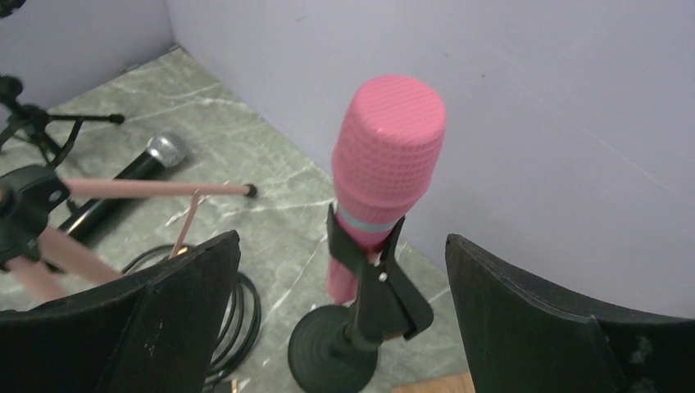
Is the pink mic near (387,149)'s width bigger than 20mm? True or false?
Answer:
True
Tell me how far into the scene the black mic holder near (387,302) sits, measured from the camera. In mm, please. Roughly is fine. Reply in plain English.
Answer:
The depth of the black mic holder near (387,302) is 181mm.
